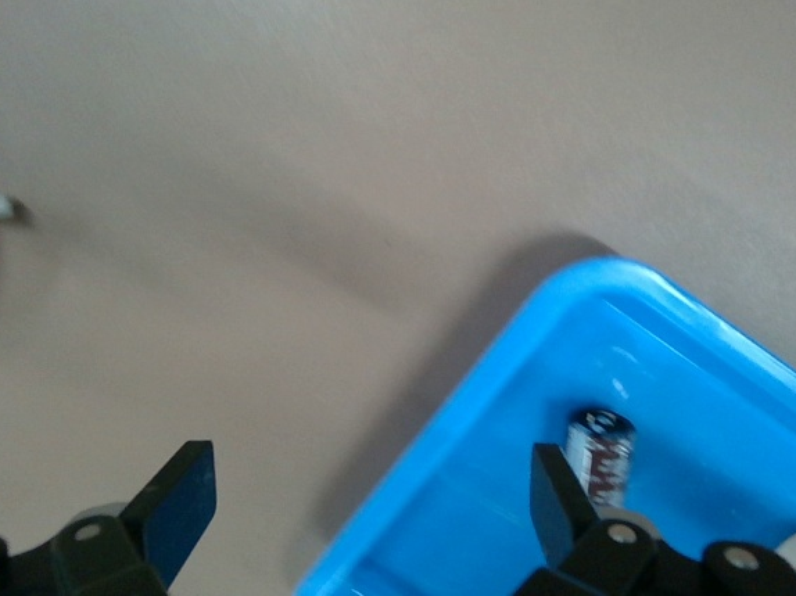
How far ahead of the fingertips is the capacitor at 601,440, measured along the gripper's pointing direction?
7.1 cm.

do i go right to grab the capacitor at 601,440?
Yes.

